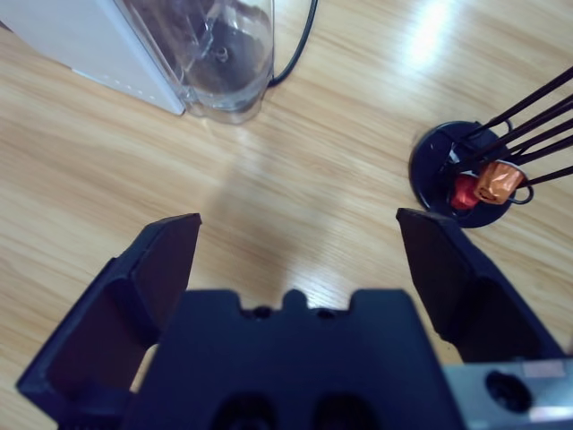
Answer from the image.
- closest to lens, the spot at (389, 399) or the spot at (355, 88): spot at (389, 399)
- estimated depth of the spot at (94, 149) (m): 0.26
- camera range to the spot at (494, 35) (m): 0.30
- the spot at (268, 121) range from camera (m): 0.27
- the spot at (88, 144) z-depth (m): 0.26
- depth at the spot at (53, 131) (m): 0.26
